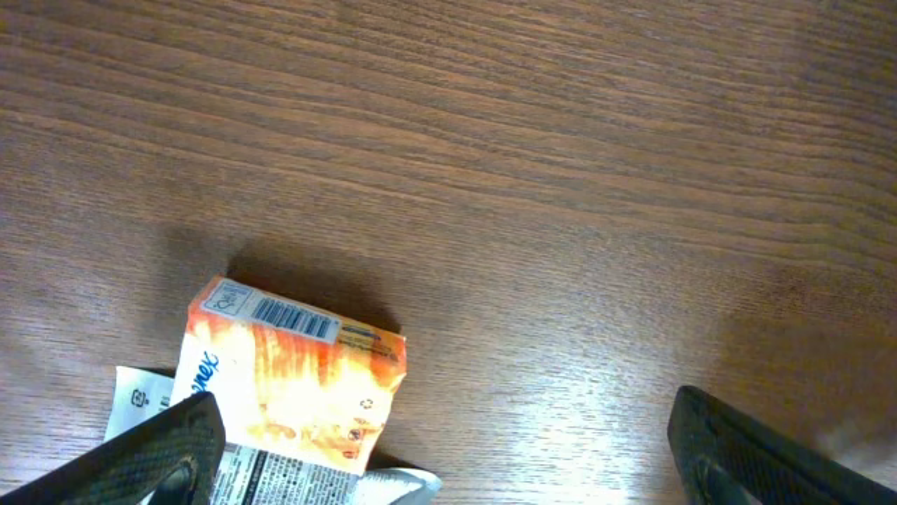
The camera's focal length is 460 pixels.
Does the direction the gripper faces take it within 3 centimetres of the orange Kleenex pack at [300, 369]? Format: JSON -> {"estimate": false}
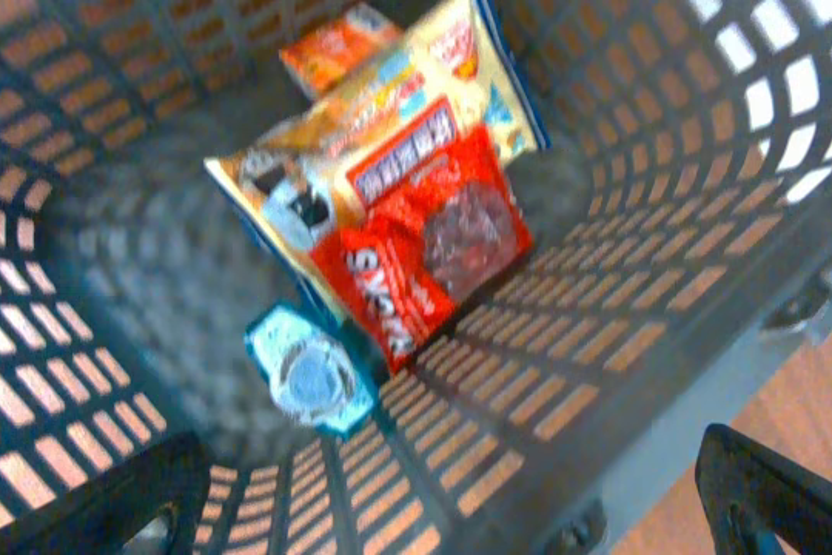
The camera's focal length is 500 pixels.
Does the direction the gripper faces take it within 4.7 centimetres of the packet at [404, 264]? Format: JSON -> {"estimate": false}
